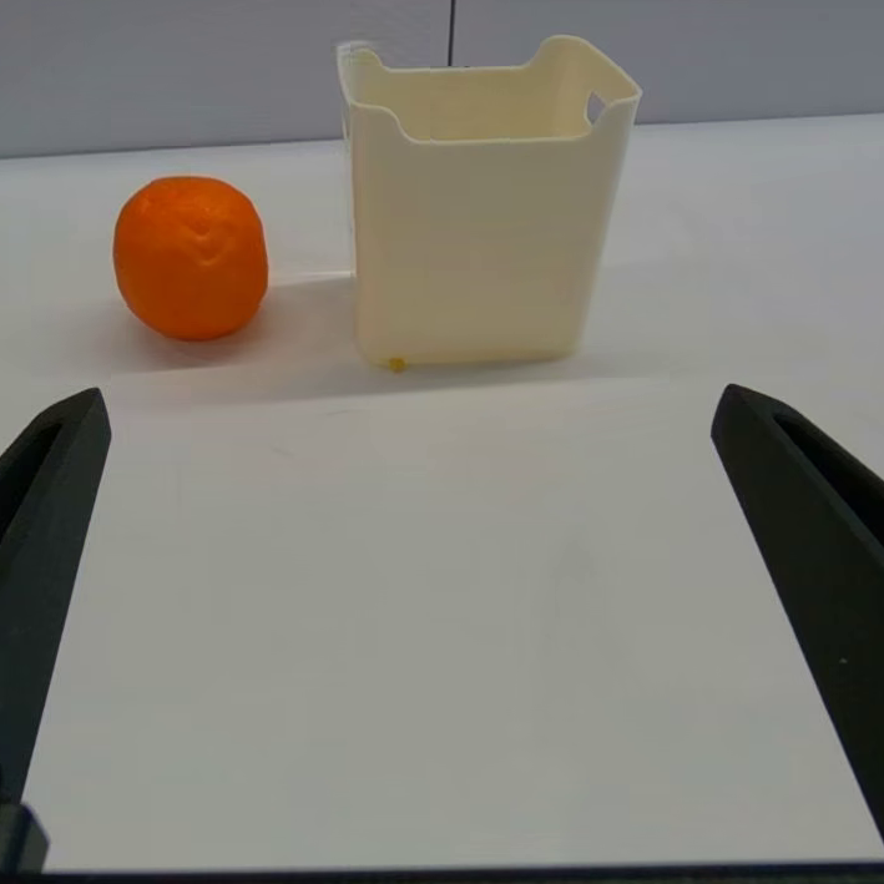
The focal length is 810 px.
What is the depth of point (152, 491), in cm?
32.4
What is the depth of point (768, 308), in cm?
42.2
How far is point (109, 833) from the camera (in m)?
0.220
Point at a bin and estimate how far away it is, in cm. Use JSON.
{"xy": [481, 205], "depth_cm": 33.3}
